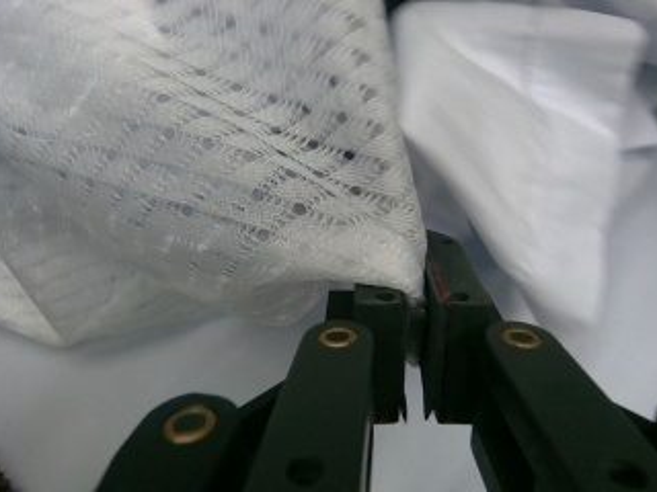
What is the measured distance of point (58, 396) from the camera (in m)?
0.15

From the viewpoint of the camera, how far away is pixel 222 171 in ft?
0.28

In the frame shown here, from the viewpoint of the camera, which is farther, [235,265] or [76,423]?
[76,423]

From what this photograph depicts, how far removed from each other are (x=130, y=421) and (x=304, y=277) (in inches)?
3.75

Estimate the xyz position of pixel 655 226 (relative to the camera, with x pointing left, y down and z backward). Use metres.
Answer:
(-0.129, -0.008, -0.166)

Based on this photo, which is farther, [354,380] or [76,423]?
[76,423]

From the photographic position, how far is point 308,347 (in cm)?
6.9

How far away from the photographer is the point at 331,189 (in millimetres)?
82

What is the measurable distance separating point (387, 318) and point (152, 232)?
51 millimetres

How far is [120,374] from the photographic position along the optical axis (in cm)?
15.0

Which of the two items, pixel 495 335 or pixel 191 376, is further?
pixel 191 376

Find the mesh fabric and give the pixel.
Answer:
(179, 173)

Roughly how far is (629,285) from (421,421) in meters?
0.09

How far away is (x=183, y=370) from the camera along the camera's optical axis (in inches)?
5.92

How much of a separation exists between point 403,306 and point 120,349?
11.5 cm

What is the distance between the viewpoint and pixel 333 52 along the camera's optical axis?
0.08 m

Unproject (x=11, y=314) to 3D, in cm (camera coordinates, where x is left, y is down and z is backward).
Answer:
(10.7, 2.3, -15.8)

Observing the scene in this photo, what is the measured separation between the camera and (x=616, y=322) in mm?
151
